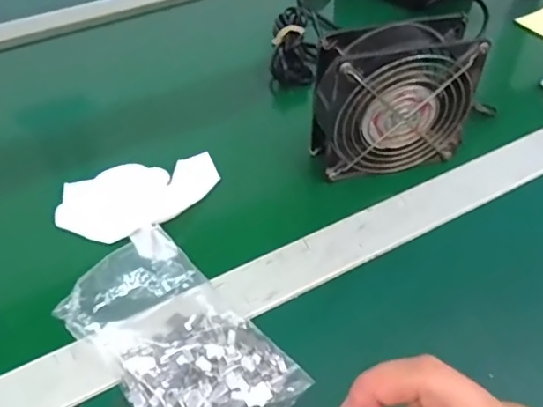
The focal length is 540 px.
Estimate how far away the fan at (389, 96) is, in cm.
43.3
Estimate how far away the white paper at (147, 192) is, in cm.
43.8
